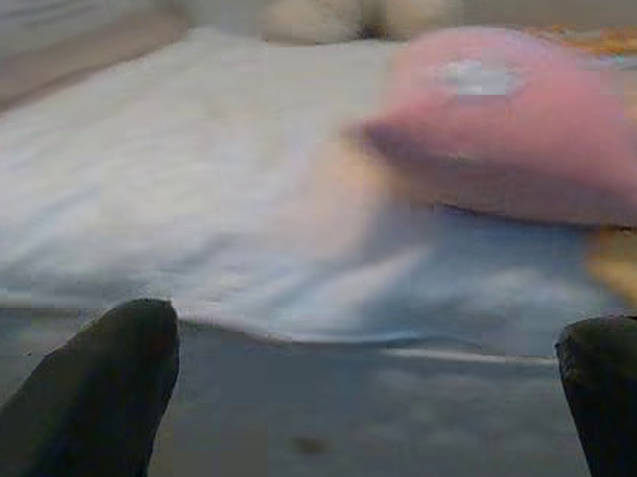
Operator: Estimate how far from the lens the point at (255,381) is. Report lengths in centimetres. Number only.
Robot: 56.2
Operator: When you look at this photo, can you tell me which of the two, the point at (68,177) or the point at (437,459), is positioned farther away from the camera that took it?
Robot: point at (68,177)
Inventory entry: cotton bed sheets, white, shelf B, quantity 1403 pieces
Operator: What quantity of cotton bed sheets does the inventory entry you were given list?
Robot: The entry lists 1403 pieces.
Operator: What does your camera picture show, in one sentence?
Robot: It shows a blurry view past my two dark gripper fingers of a whitish cloth with a puffy pink object on it.
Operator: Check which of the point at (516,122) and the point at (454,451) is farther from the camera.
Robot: point at (454,451)
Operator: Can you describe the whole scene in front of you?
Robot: A pale, wrinkled cloth is spread over a flat grey surface, with a soft-looking pink object with a white patch lying on its right side. Some rounded beige shapes are at the back, and there are bits of orange or yellow along the right side. My two dark gripper fingers show at the bottom corners, and much of the view is blurry.
